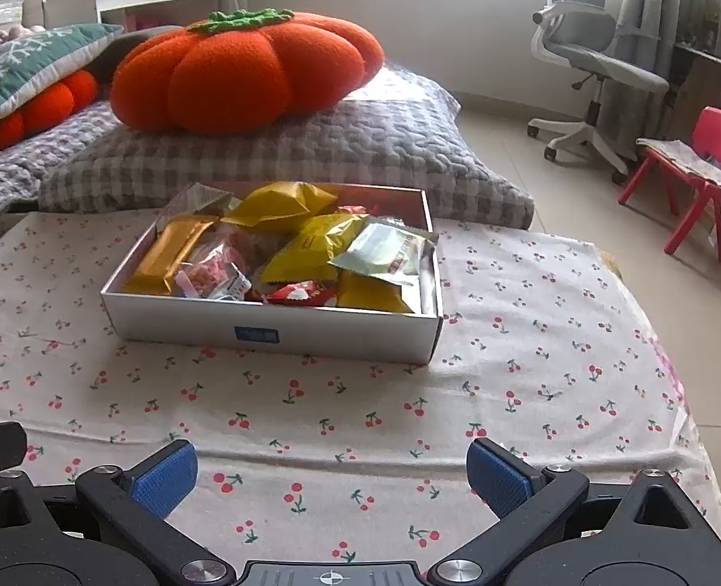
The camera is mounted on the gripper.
How far off is the office chair at <589, 52> from whoever took this picture in cm?
=> 135.7
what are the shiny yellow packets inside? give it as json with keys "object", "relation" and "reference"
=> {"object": "yellow packets", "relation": "in", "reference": "white box"}
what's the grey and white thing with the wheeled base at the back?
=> it's an office chair.
Looking at this photo, what's the depth of the gold bar at <169, 254> in cm?
=> 31.9
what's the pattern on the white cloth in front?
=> small red cherries with stems
